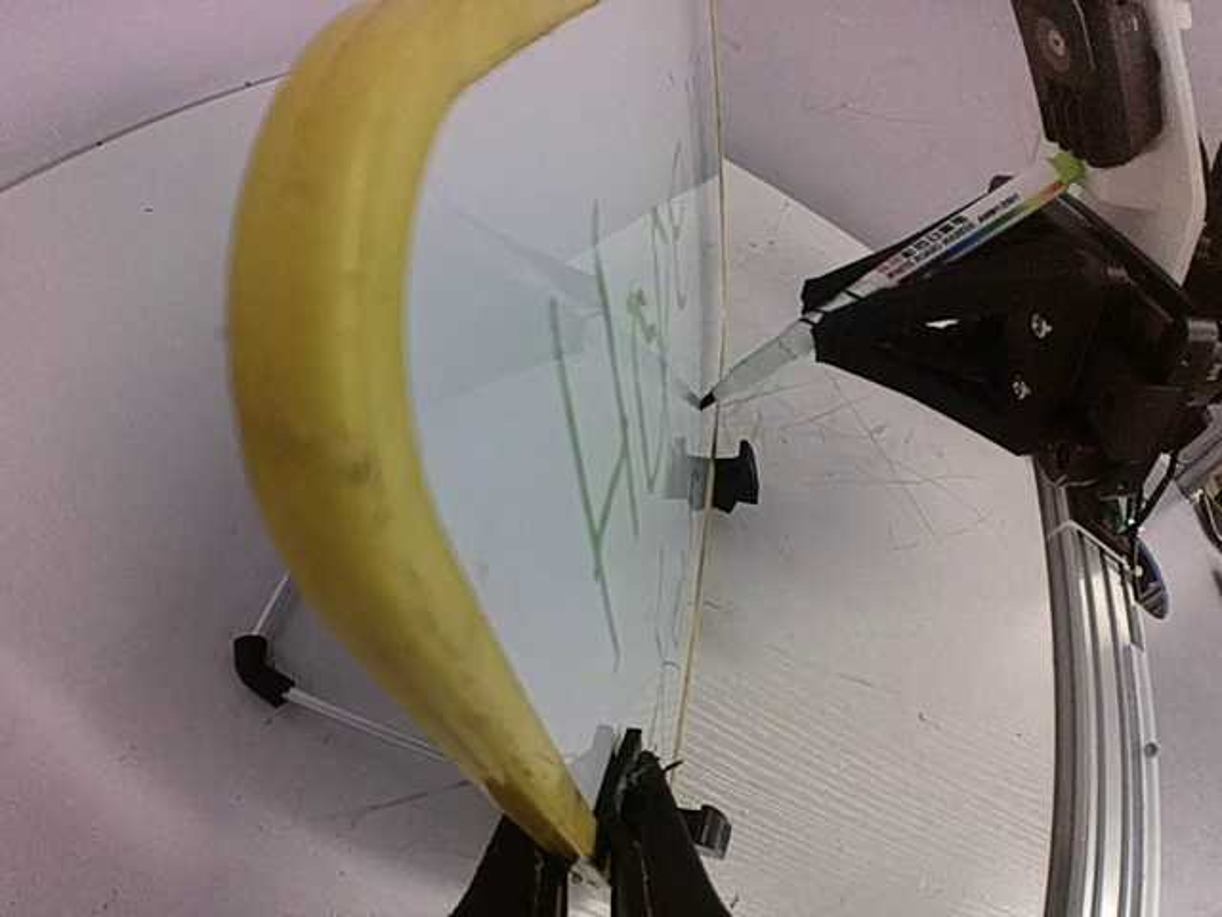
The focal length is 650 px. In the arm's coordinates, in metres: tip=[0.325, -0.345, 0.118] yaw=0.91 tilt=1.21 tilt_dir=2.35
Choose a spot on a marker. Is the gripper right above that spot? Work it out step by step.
Marker: at (986, 218)
Where the gripper would land: (474, 849)
Offset right in the picture ≈ 0.091 m
Offset up in the picture ≈ 0.124 m
Picture right, in the arm's axes = (cos(yaw), sin(yaw)) = (cos(0.91), sin(0.91)) = (0.614, 0.790)
Picture up, in the arm's axes = (-sin(yaw), cos(yaw)) = (-0.790, 0.614)
Move = offset right * picture right + offset up * picture up = 0.091 * (0.614, 0.790) + 0.124 * (-0.790, 0.614) = (-0.042, 0.148) m
New position = tip + move = (0.325, -0.345) + (-0.042, 0.148) = (0.283, -0.197) m
Length of the move = sqrt((-0.042)^2 + 0.148^2) = 0.154 m
Lined up (within 0.02 m)? 0.154 >= 0.02, so no
